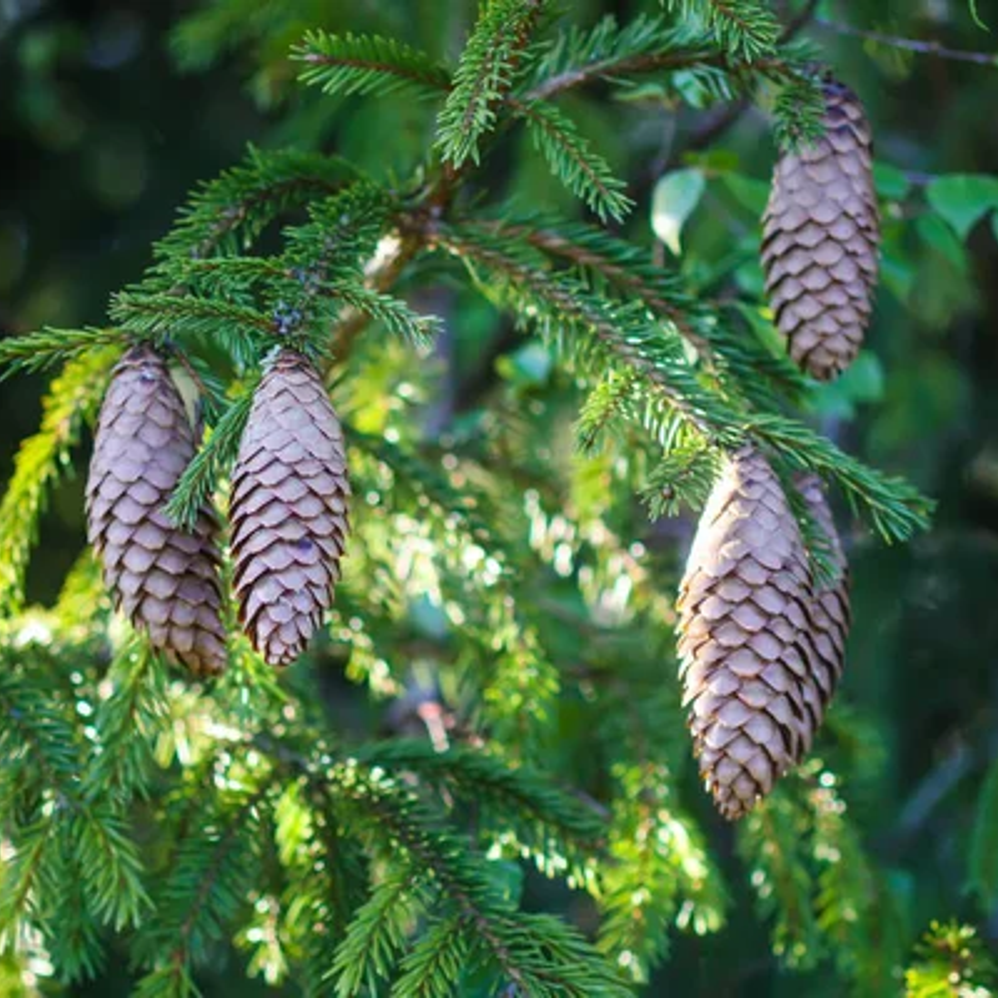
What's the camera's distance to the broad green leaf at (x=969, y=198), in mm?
869 mm

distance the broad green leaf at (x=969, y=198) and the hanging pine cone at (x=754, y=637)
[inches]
10.6 in

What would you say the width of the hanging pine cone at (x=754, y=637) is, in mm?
53 mm

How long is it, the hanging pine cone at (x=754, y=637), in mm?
116 mm

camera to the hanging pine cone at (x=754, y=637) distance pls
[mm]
684 mm

